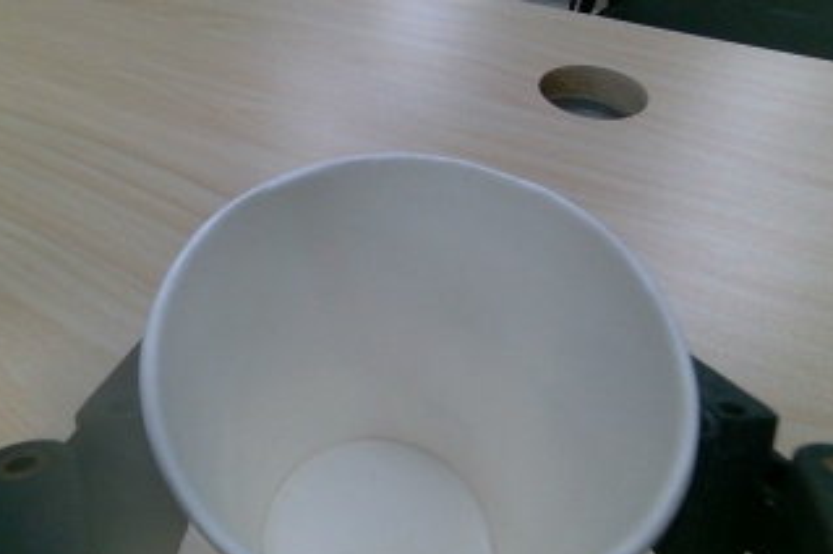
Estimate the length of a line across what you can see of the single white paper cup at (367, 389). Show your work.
True span ≈ 6.5 cm
Edge pixels: (144, 389), (693, 389)
Apparent span = 693 − 144 = 549 px
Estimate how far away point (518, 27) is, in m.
0.316
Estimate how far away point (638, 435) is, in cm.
7.1
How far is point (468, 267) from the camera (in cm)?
9.2
